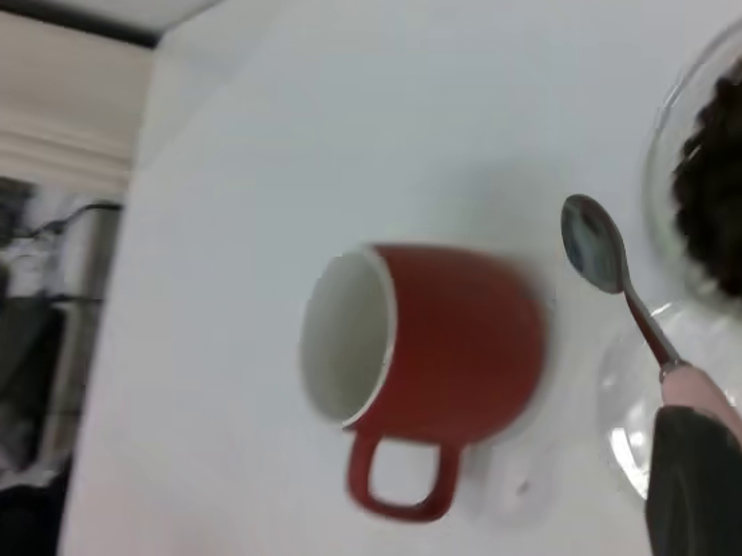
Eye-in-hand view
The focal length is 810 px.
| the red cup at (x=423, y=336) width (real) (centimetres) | 11 |
